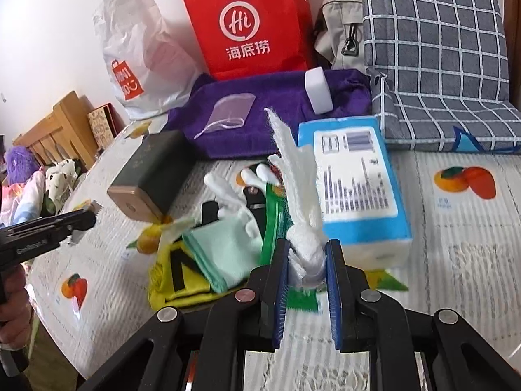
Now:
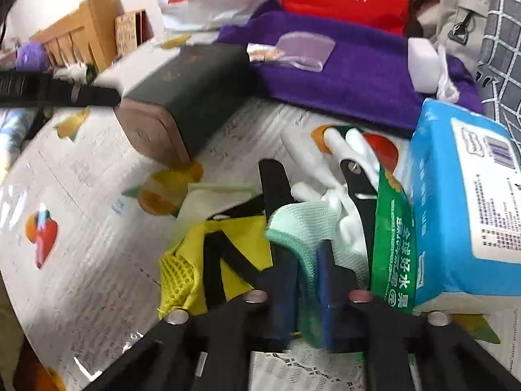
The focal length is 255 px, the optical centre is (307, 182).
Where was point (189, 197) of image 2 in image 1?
[162, 236]
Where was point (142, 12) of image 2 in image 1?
[108, 105]
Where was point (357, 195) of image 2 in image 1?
[253, 206]
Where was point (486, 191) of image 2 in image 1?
[335, 175]
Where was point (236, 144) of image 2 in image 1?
[191, 197]
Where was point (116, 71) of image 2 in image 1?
[100, 164]
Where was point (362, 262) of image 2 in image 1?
[259, 248]
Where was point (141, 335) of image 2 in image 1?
hidden
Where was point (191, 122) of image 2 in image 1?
[157, 191]
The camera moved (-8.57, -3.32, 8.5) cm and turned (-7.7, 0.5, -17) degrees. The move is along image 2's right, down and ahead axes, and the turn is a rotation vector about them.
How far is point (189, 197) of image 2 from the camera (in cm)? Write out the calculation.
Same point in image 1: (162, 236)
Lens distortion: too large to triangulate
Estimated depth ~ 15.8 cm
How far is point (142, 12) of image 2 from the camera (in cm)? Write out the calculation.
Same point in image 1: (108, 105)
Lens distortion: too large to triangulate
Estimated depth ~ 55.9 cm
